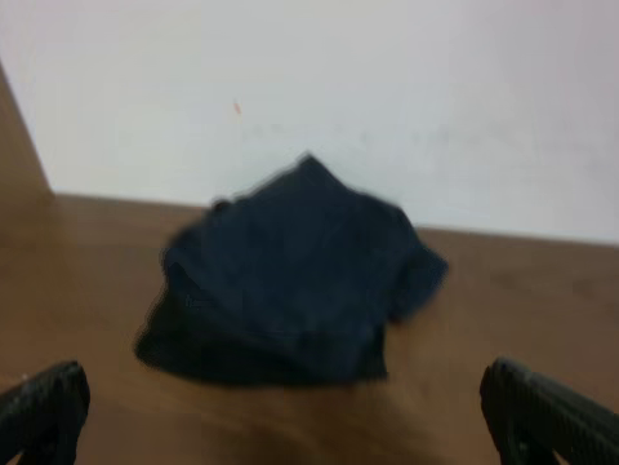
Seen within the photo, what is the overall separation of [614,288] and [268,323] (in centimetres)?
44.9

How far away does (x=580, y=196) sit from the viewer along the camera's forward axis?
57.7cm

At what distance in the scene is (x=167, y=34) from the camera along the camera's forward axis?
52.7 centimetres

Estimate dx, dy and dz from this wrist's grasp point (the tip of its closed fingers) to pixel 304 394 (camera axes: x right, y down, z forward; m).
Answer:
(0.001, 0.124, 0.312)

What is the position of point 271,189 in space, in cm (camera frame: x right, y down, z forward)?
(-4.9, -5.5, 53.7)

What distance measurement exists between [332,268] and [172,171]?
1.114 feet

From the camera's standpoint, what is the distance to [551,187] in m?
0.576

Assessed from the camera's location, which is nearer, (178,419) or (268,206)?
(178,419)

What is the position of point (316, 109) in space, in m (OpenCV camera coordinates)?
(0.009, -0.164, 0.560)

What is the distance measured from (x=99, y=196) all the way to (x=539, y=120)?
0.668m

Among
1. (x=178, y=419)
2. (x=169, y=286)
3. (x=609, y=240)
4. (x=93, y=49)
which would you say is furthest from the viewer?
(x=609, y=240)

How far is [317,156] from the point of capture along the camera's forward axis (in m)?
0.600

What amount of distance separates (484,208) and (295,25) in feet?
1.174

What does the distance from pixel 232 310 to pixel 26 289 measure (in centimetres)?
31.6

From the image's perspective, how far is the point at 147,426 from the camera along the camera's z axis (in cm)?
37.4

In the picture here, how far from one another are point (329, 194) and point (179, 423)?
0.304 metres

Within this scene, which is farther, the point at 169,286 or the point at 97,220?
the point at 97,220

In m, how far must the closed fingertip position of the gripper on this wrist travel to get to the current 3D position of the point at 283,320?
0.276

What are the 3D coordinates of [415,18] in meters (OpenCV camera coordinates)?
(0.121, -0.244, 0.483)

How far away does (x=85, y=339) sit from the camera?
45.2 centimetres

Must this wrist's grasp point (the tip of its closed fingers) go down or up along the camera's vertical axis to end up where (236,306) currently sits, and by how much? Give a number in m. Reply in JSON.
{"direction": "down", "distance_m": 0.035}

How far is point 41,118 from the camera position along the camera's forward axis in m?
0.620

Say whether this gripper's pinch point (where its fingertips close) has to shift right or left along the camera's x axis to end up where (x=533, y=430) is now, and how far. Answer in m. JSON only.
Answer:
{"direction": "right", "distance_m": 0.047}

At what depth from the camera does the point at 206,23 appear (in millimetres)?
514

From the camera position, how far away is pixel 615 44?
0.470m

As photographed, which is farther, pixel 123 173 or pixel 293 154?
pixel 123 173

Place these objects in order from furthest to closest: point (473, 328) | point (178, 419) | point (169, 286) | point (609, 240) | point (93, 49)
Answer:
point (609, 240), point (93, 49), point (473, 328), point (169, 286), point (178, 419)
